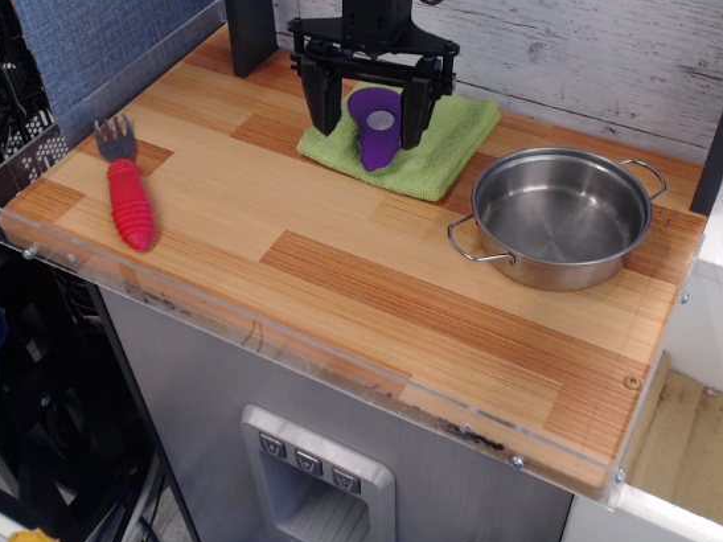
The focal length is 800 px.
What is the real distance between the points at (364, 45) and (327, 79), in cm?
4.1
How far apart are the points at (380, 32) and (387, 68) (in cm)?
2.8
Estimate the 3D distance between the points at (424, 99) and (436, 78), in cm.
1.4
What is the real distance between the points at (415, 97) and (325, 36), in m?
0.062
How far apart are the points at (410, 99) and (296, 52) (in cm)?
7.7
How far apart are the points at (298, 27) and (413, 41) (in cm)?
6.9
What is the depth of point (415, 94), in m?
0.461
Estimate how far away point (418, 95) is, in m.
0.461
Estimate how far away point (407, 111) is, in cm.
47.0
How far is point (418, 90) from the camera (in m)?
0.459
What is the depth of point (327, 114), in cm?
49.8
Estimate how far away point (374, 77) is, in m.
0.474
